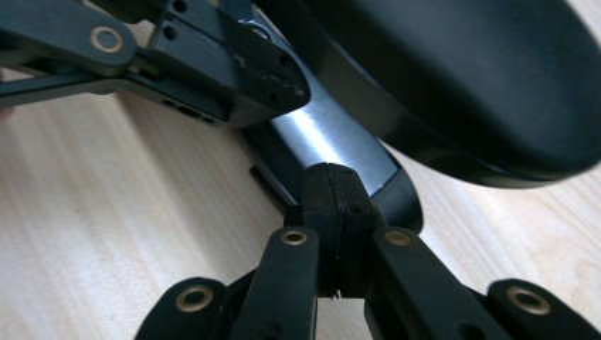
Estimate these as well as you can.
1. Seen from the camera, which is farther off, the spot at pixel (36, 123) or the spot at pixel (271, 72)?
The spot at pixel (36, 123)
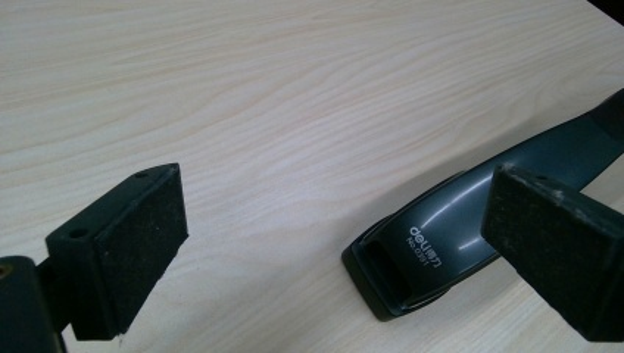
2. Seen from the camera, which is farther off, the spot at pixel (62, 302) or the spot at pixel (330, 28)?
The spot at pixel (330, 28)
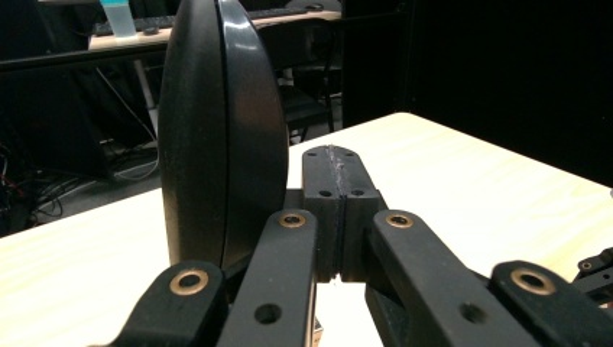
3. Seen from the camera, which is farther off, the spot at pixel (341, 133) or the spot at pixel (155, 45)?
The spot at pixel (155, 45)
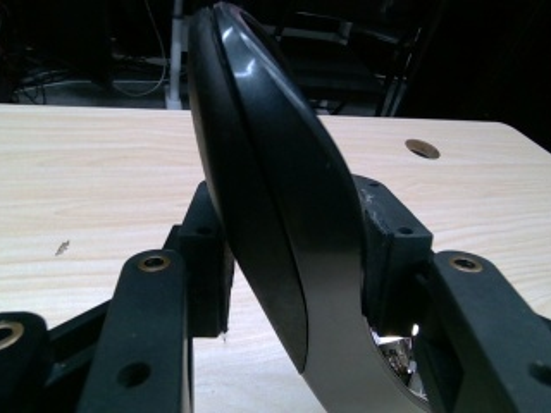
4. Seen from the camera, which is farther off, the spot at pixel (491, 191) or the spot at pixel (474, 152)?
The spot at pixel (474, 152)
